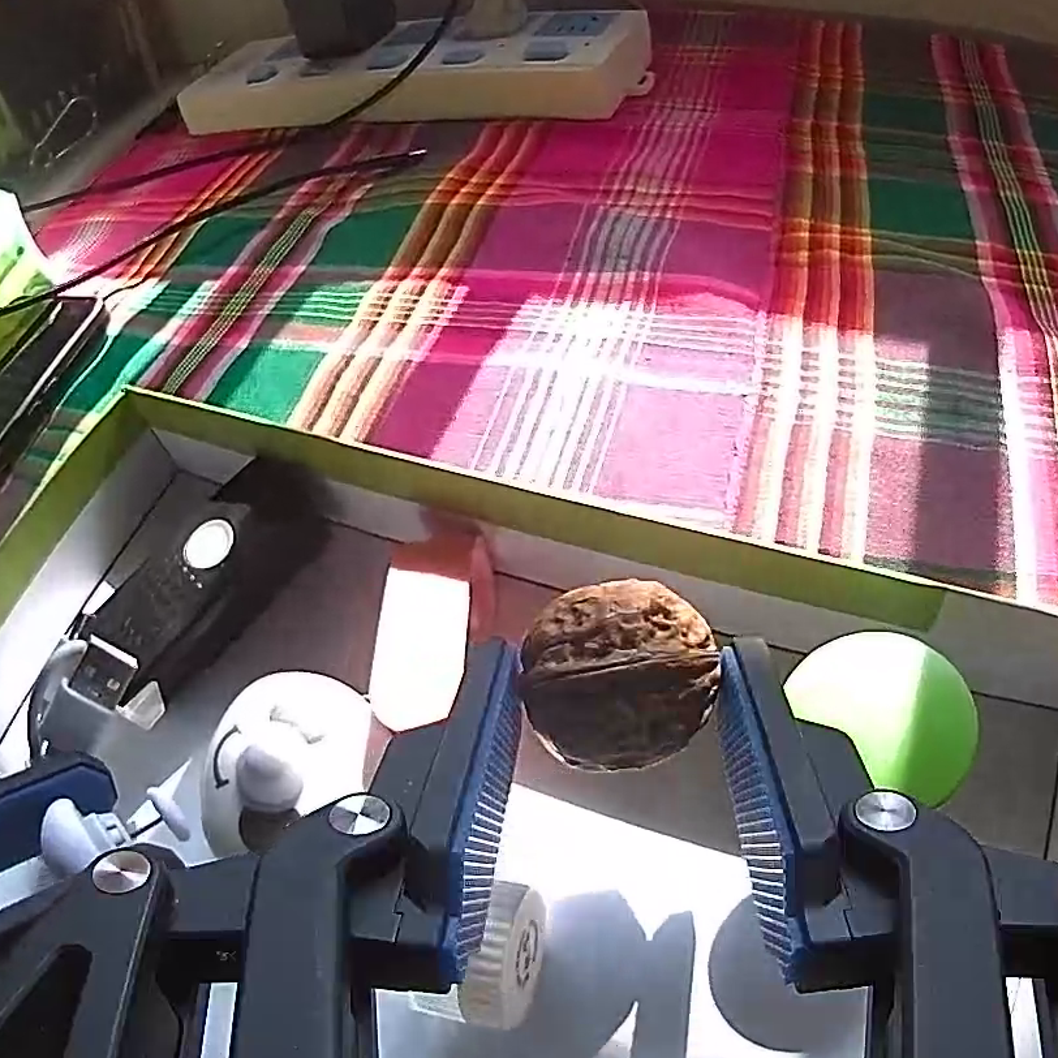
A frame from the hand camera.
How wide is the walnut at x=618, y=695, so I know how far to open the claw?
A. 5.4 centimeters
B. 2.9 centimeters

B

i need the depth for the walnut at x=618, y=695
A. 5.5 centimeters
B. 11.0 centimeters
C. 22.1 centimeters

B

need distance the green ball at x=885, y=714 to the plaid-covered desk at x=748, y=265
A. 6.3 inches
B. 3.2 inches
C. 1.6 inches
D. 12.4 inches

A

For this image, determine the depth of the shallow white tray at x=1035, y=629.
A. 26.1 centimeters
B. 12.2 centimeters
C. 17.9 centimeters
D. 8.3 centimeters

B

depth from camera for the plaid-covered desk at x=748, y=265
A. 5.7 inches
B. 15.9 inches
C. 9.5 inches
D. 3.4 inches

C

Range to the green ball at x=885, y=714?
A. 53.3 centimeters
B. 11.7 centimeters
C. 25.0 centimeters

B

